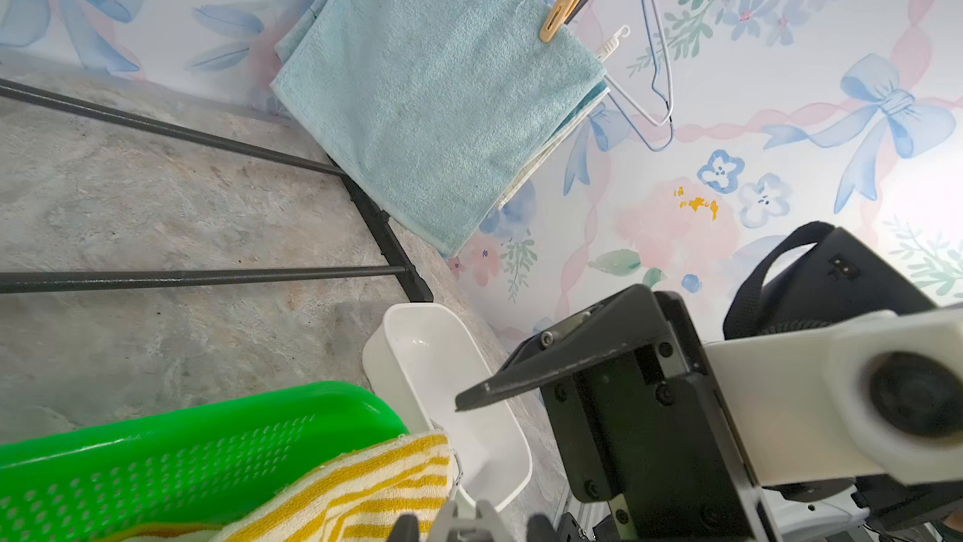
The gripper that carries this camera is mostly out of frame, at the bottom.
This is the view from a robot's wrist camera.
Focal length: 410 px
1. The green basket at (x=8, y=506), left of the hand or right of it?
left
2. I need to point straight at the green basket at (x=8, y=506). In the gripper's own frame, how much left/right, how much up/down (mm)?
202 mm to the left / 63 mm down
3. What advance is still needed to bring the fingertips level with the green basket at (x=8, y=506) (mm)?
55 mm
